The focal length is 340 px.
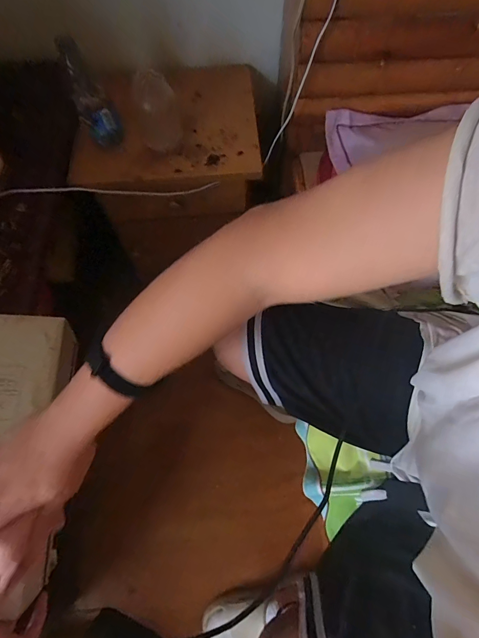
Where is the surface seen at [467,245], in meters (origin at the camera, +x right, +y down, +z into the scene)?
(0.130, -0.042, 0.193)

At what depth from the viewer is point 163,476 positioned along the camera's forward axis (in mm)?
885

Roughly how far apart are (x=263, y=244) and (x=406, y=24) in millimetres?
560

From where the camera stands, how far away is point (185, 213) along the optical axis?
769 mm

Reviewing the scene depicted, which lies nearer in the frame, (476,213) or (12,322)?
(476,213)

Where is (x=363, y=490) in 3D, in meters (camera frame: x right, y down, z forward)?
(0.182, 0.252, 0.507)

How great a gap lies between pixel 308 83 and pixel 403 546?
75.4 cm

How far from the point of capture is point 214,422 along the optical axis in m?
0.922

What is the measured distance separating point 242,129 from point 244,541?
0.944 meters

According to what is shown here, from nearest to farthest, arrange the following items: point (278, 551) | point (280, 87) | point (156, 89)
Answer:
point (156, 89), point (280, 87), point (278, 551)

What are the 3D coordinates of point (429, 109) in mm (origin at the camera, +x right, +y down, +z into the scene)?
(395, -436, 702)

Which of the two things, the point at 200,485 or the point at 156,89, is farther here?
the point at 200,485

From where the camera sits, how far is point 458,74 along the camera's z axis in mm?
624

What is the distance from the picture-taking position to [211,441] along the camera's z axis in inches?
36.09

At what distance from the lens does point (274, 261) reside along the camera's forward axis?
0.260 metres

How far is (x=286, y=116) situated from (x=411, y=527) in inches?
29.34

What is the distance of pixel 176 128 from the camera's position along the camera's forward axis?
0.710 metres

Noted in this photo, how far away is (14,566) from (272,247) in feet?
1.215

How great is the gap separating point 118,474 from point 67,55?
2.867 feet

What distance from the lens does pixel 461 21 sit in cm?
51.3

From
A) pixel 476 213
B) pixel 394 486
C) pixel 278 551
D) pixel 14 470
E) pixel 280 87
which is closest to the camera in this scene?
pixel 476 213

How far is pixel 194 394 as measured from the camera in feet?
3.031

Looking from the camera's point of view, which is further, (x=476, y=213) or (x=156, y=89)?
(x=156, y=89)
